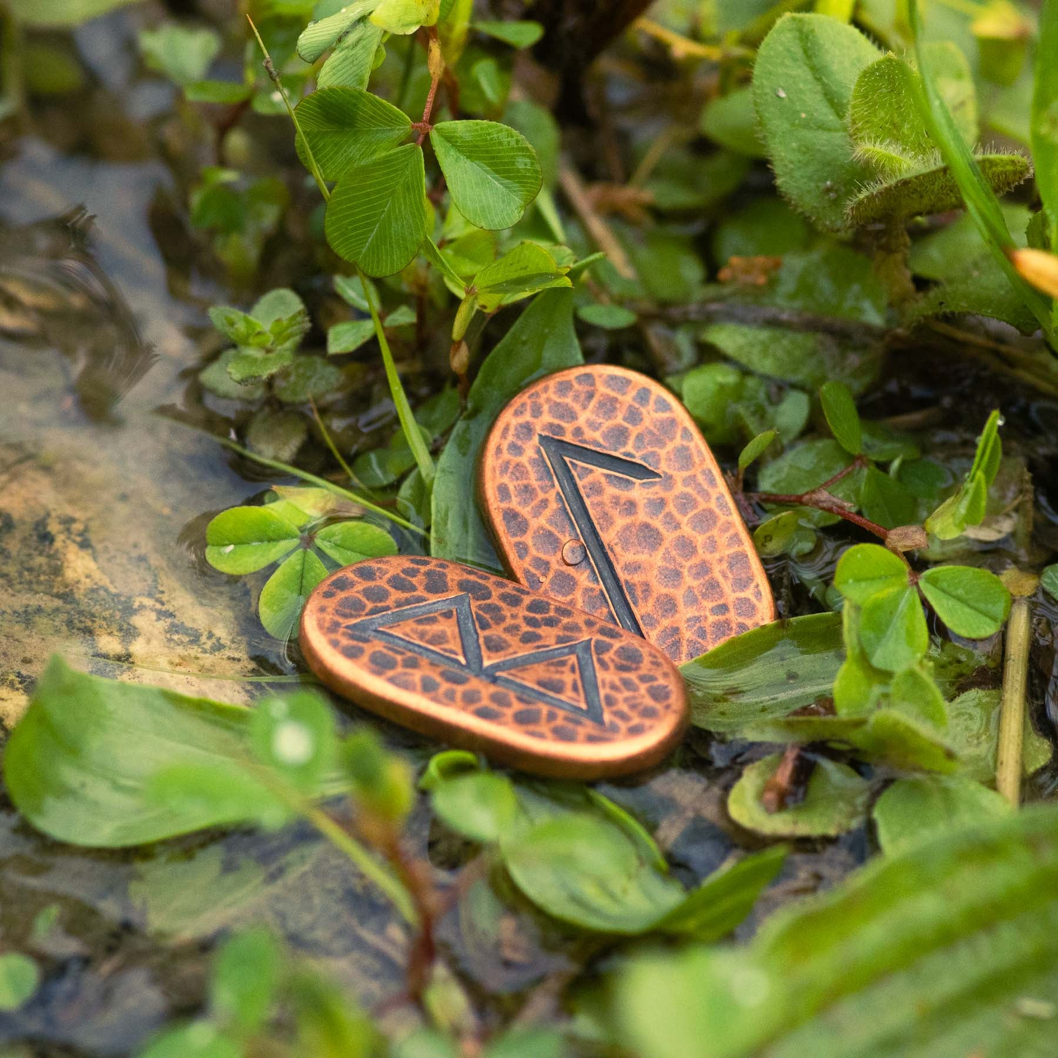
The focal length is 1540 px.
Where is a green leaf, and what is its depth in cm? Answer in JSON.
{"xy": [482, 408], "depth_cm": 12.0}
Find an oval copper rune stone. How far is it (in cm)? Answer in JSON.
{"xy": [494, 666], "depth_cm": 10.1}
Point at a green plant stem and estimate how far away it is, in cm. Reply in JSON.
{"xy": [380, 332], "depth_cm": 11.4}
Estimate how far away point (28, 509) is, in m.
0.117
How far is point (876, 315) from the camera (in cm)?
13.0
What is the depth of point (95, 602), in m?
0.113
